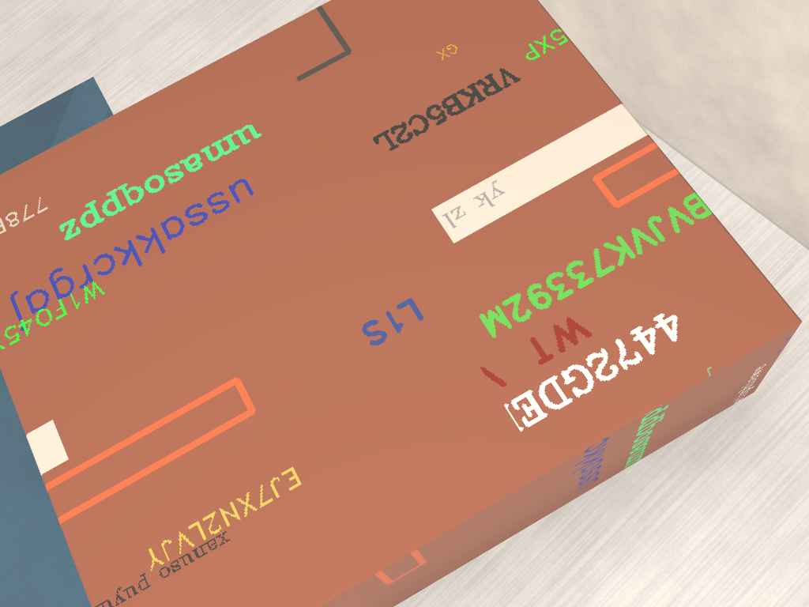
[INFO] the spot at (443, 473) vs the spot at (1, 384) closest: spot at (443, 473)
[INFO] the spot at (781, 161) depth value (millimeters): 511
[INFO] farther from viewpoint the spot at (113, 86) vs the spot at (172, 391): spot at (113, 86)
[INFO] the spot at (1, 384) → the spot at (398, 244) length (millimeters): 166
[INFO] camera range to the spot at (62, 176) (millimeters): 299
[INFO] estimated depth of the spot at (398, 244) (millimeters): 274
